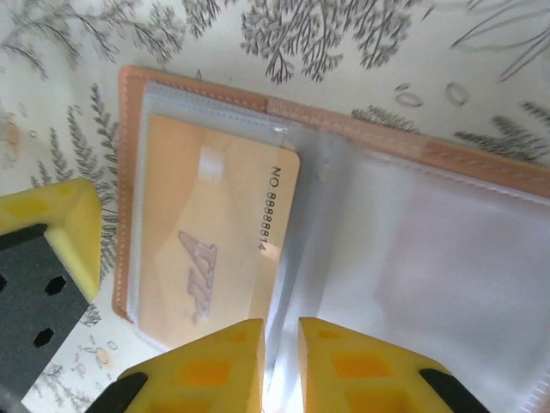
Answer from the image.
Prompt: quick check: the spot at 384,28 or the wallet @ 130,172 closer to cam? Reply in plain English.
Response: I'd say the spot at 384,28.

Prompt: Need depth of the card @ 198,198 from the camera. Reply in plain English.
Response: Looks like 11 cm.

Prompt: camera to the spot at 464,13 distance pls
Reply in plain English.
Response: Close to 7 cm.

